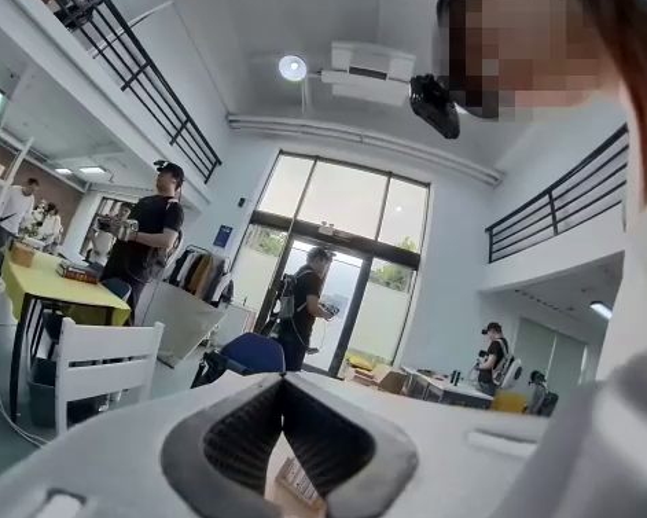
Seen from the camera, point x=143, y=260 lies at a depth of 1.16 m.
The distance from the camera to point x=312, y=228 comes out to 4.18 m.
As the crow flies, point x=352, y=282 to point x=194, y=205 is 3.57 m.
Point x=352, y=282 appears at a camera distance of 3.94 m.
The camera sees point x=346, y=122 at a depth of 4.30 m.
The camera sees point x=177, y=312 at a depth of 2.37 m.
The nearer to the camera, of point x=280, y=103 and point x=194, y=205, is point x=194, y=205.
